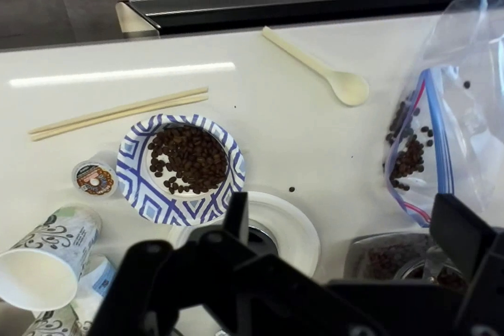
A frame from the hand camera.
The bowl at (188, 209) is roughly 15 centimetres across.
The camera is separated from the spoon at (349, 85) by 41 centimetres.
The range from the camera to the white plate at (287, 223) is 49 centimetres.
